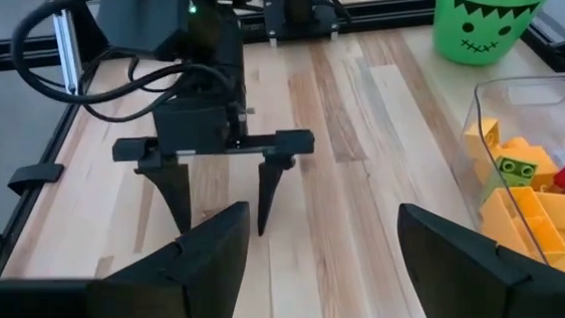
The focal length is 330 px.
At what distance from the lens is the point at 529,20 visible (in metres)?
0.426

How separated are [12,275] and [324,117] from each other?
39.7cm

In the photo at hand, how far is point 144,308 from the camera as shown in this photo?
47 millimetres

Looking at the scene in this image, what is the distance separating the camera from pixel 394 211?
35.1 centimetres

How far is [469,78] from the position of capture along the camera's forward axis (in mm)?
481

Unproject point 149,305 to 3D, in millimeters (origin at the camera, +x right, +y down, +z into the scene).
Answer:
(-19, 21, 48)

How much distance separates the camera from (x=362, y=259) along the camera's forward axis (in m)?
0.321

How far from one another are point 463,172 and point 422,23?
1.113 ft

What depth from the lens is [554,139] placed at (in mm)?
394

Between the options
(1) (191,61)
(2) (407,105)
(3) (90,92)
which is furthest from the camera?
(3) (90,92)

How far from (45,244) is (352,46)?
0.517 metres

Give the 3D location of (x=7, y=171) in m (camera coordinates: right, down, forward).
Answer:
(-0.362, 0.016, 0.437)

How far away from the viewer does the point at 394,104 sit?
0.458m

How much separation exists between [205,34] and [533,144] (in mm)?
407

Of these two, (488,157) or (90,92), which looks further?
(90,92)

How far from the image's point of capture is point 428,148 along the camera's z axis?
15.83 inches

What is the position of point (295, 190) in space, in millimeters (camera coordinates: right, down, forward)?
(16, 36, 380)

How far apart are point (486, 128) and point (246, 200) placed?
0.270 m

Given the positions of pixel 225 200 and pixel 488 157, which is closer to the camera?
pixel 488 157

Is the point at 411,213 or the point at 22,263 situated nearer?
the point at 411,213

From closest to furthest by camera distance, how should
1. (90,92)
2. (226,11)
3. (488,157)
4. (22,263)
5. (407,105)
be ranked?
1. (226,11)
2. (488,157)
3. (22,263)
4. (407,105)
5. (90,92)

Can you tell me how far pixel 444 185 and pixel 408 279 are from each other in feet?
0.408

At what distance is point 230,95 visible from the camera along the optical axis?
0.269 metres
